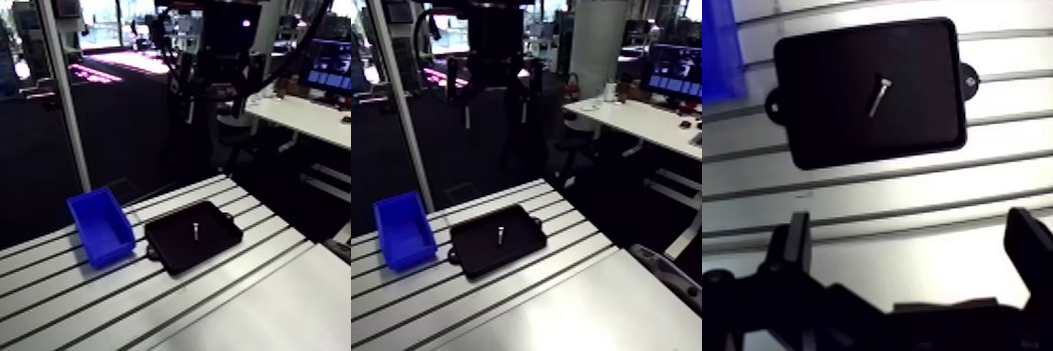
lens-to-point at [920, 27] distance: 17 in
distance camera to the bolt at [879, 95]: 17 in
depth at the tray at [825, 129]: 18 in
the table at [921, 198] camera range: 19 in
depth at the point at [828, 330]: 4 in
